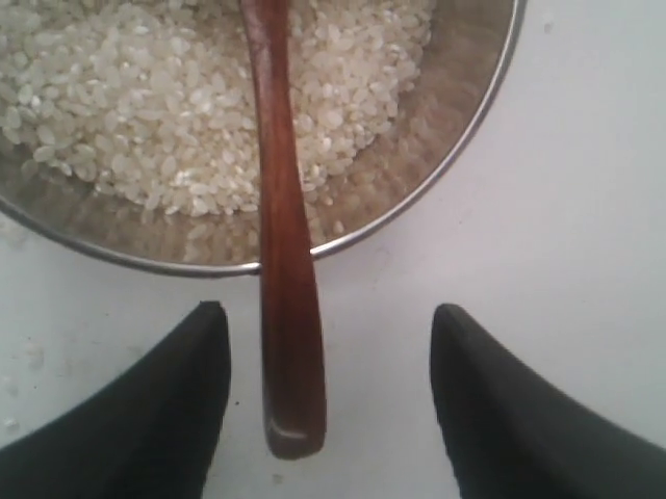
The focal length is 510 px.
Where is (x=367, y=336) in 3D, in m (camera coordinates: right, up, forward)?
(0.016, -0.049, 0.227)

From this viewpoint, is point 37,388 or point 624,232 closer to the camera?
point 37,388

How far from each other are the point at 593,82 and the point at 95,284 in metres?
0.221

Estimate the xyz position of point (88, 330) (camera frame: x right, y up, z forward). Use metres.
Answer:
(-0.089, -0.038, 0.190)

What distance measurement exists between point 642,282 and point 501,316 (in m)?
0.084

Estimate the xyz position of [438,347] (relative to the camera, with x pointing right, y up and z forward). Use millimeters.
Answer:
(20, -23, 96)

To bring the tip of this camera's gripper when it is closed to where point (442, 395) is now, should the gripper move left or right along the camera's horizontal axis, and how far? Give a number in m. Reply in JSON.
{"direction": "right", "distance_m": 0.021}

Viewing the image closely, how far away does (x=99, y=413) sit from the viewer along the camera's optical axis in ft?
0.248

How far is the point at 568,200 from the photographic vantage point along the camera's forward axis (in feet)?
0.786

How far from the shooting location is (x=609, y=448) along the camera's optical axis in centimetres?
6.7

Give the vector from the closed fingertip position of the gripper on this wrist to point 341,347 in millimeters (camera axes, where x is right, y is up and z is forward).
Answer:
(5, -22, 104)

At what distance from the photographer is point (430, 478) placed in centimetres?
25.9

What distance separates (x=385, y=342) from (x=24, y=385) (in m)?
0.142

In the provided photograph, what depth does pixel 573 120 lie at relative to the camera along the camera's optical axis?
9.01 inches

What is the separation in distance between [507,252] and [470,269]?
2.0 cm

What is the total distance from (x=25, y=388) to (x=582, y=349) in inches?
9.99

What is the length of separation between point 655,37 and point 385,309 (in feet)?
0.559

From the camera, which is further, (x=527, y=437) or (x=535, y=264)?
(x=535, y=264)

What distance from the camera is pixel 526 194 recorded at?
0.760ft

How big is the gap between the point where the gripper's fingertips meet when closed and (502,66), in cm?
8.5

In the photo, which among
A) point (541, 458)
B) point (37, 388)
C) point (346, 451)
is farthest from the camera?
point (346, 451)

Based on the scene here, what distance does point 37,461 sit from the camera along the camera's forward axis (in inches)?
2.46

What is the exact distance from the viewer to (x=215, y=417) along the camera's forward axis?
8.9 centimetres

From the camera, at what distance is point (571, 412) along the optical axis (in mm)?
76

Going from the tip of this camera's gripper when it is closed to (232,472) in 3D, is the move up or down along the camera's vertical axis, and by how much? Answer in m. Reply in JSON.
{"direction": "down", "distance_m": 0.075}

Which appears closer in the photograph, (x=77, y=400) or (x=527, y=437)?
(x=527, y=437)

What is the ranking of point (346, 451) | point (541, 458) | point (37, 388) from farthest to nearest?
point (346, 451)
point (37, 388)
point (541, 458)
